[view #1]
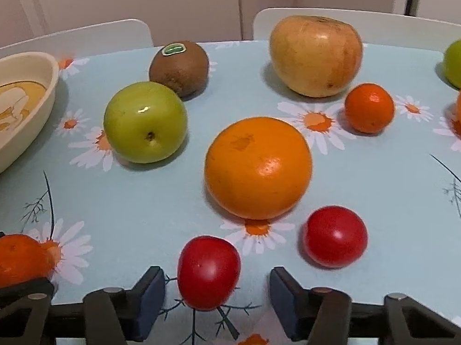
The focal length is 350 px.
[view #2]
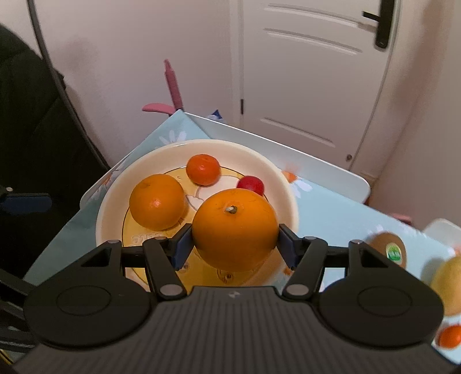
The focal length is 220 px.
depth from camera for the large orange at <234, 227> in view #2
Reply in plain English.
4.5 inches.
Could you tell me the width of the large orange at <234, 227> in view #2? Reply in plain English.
It's about 2.0 inches across.
